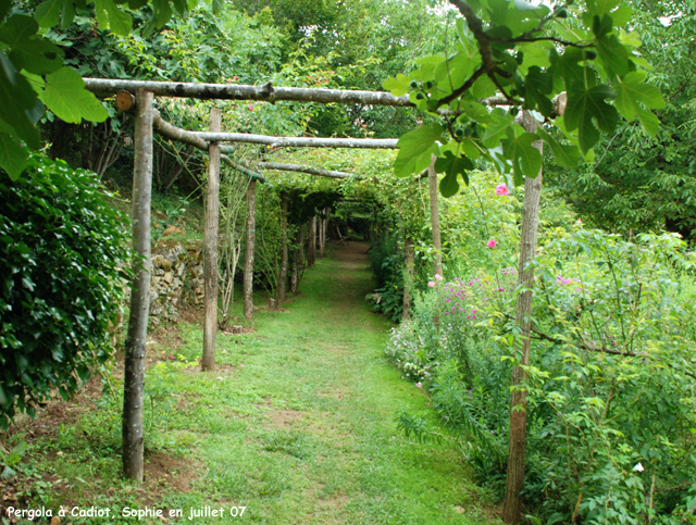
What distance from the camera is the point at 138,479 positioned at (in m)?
3.06

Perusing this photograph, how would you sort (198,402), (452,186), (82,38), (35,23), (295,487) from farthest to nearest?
(82,38), (198,402), (295,487), (452,186), (35,23)

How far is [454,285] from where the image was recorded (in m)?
5.34

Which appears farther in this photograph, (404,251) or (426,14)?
(426,14)

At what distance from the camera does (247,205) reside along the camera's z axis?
9367 millimetres

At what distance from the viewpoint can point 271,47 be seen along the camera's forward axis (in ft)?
39.2

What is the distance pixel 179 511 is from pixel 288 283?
10.6 meters

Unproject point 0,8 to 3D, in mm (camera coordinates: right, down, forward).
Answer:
(-580, -425, 758)

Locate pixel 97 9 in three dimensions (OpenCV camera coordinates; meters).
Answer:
(-0.78, -0.79, 1.42)

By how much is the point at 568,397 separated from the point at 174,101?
586 centimetres

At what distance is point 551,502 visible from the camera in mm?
2775

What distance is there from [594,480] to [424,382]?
3.48 meters

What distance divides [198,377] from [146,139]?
3.19 metres

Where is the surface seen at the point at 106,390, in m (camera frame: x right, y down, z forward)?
(-1.60, 0.85, 3.00)

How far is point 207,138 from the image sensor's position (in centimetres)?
569

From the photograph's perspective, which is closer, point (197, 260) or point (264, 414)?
point (264, 414)

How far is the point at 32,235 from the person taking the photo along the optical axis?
2.19 meters

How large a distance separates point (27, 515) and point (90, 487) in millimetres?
478

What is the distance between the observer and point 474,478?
356cm

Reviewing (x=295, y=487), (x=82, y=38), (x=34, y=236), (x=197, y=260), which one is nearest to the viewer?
(x=34, y=236)

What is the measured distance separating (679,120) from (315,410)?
1074cm

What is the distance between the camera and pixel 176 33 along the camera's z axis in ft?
27.3
